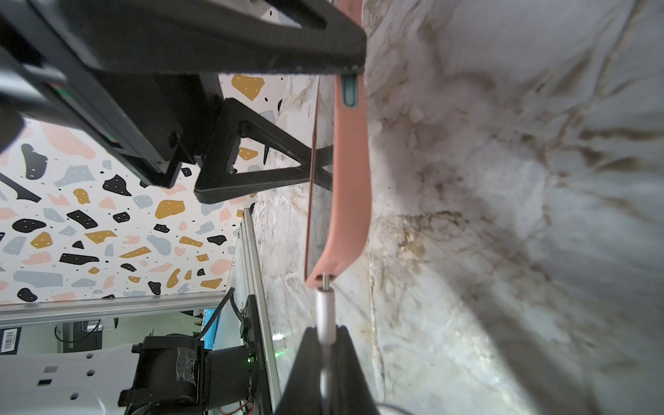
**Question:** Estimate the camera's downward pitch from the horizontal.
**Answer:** About 31 degrees

